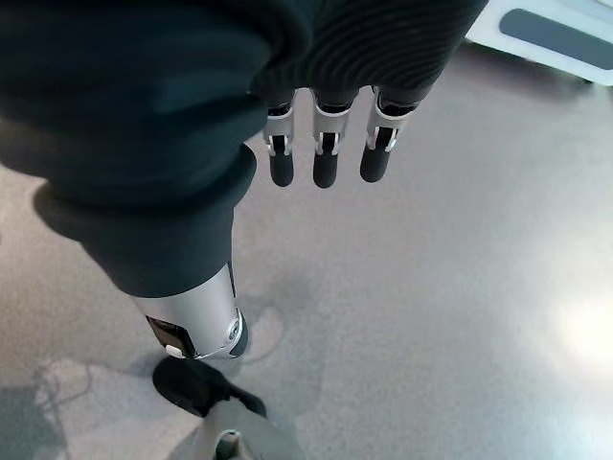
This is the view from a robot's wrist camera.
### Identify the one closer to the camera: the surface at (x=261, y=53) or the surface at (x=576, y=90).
surface at (x=261, y=53)

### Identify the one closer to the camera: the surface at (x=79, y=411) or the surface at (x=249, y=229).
surface at (x=79, y=411)

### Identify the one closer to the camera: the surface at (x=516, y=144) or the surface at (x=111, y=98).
surface at (x=111, y=98)

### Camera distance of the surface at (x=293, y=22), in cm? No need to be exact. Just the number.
6

